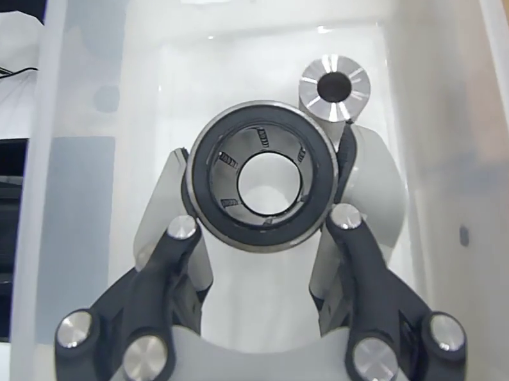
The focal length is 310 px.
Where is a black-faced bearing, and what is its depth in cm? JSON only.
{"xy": [201, 184], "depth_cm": 10.4}
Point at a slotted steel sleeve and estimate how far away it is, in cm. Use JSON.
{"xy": [333, 96], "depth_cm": 16.2}
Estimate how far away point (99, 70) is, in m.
0.17
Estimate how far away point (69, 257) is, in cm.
13.7
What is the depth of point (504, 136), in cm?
10.6
